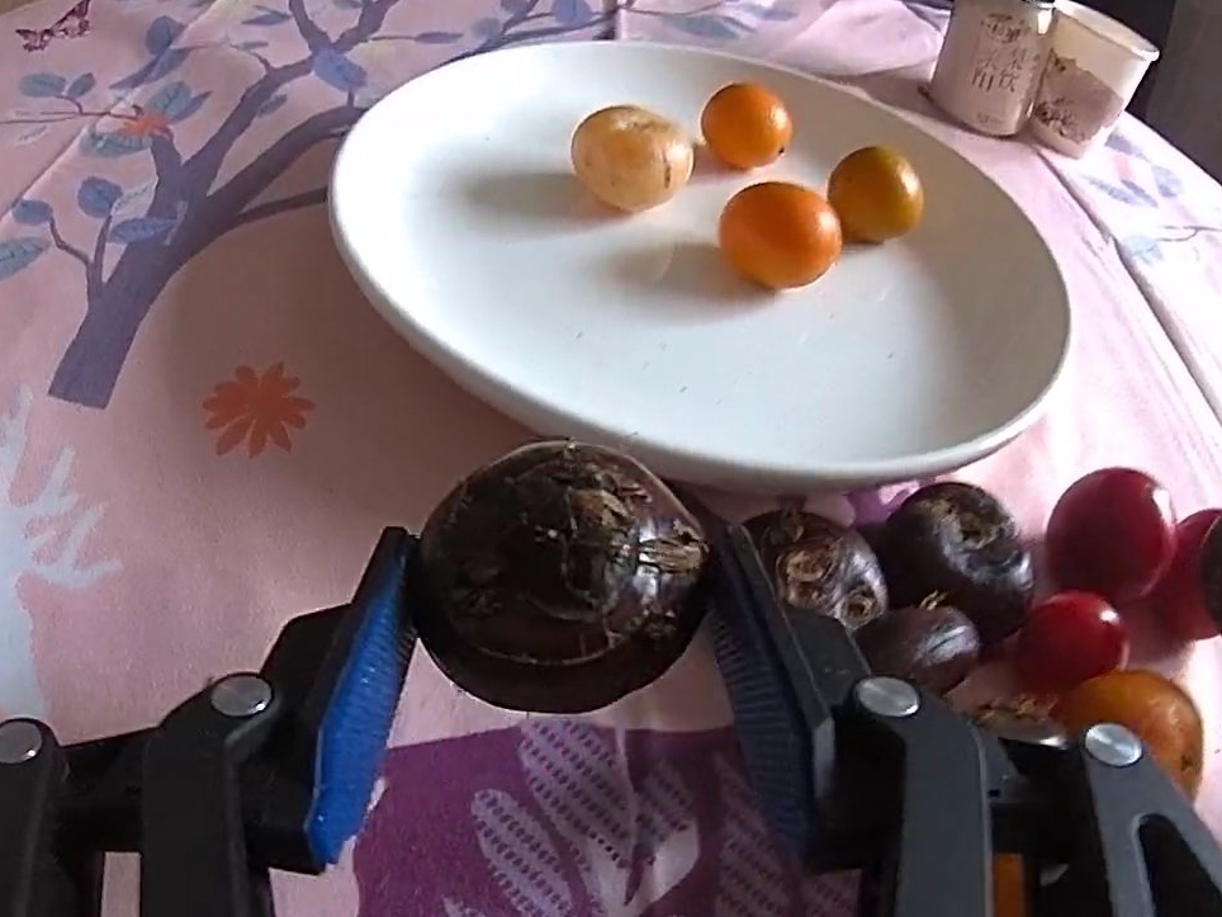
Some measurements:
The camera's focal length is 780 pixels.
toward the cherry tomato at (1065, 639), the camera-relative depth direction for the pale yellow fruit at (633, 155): closer
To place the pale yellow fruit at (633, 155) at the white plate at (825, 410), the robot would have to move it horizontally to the right in the image.
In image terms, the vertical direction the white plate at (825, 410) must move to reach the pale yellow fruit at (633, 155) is up.
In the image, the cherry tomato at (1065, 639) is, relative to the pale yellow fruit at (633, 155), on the right.
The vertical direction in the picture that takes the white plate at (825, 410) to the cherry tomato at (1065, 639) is down.
